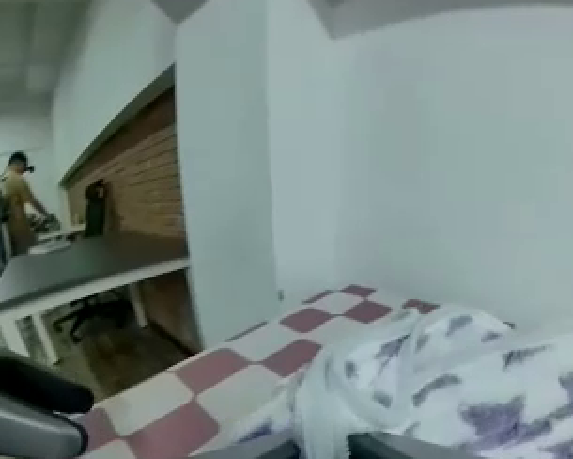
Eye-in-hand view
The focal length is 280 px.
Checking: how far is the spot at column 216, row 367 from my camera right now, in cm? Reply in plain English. In camera coordinates, the spot at column 216, row 367 has a depth of 34.0 centimeters.
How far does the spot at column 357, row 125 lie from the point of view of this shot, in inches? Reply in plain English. The camera is separated from the spot at column 357, row 125 by 22.9 inches.
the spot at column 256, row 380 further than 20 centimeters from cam Yes.
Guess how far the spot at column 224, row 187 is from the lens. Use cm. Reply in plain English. The camera sees the spot at column 224, row 187 at a depth of 67.8 centimeters.
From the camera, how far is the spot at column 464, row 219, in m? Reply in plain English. The z-distance from the camera to the spot at column 464, row 219 is 0.443 meters.
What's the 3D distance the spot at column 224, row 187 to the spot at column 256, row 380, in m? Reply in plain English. The 3D distance between the spot at column 224, row 187 and the spot at column 256, row 380 comes to 0.474 meters.
